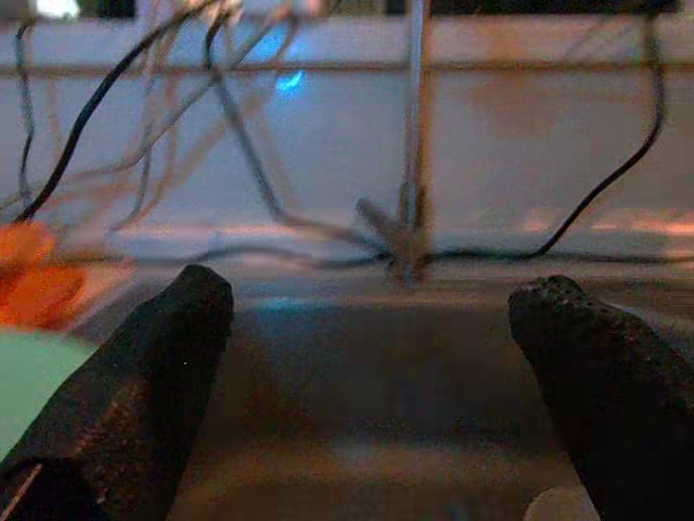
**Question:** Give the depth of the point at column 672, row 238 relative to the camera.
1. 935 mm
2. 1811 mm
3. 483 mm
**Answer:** 3.

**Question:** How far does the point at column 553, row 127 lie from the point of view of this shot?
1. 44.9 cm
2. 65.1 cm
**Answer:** 1.

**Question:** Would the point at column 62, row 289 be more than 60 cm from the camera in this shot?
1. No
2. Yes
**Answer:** 1.

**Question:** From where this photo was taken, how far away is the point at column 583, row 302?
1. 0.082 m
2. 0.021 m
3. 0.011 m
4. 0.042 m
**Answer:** 1.

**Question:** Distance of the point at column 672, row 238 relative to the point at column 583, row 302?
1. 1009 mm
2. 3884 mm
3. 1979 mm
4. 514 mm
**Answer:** 4.

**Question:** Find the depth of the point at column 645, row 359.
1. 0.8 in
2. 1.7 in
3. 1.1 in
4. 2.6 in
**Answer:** 4.

